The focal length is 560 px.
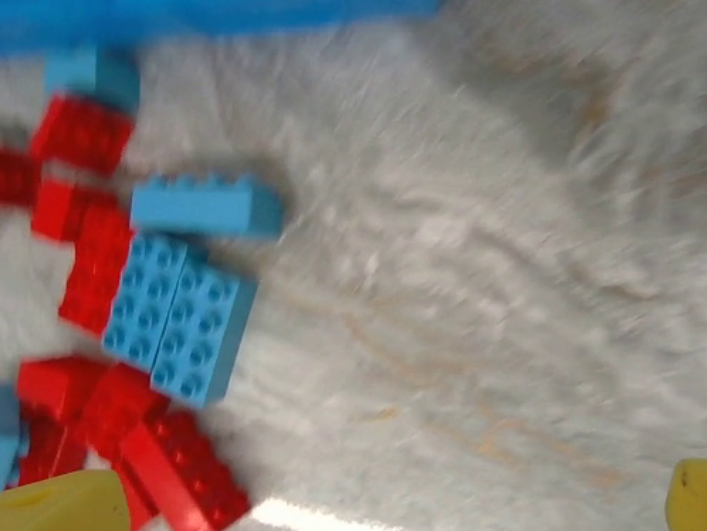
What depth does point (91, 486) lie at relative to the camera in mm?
86

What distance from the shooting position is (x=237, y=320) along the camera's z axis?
27.5cm

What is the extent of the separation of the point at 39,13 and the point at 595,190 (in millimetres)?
264

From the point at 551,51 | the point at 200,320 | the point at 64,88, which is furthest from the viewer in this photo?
the point at 64,88

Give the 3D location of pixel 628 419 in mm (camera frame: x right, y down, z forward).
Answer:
(116, 65, 224)

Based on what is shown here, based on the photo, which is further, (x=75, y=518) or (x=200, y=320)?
(x=200, y=320)

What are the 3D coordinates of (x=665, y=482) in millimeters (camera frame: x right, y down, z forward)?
(129, 90, 218)

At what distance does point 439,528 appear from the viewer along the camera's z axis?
247 millimetres

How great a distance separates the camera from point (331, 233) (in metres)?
0.272

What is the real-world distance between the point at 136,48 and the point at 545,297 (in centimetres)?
25.4

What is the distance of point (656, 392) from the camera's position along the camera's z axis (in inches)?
8.70

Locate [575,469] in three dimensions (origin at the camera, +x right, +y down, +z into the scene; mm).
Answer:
(96, 88, 230)

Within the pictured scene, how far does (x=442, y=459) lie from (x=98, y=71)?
251mm

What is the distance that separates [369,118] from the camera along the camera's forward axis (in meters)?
0.269

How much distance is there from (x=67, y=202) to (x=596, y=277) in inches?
10.03

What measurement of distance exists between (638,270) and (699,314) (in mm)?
30

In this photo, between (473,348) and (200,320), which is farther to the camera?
(200,320)

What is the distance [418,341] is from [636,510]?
0.117 meters

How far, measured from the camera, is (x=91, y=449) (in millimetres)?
287

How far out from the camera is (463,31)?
25.6 centimetres

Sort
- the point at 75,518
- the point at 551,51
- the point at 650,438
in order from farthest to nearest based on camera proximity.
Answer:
the point at 551,51, the point at 650,438, the point at 75,518

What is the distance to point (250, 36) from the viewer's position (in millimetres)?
292

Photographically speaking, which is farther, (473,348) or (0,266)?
(0,266)
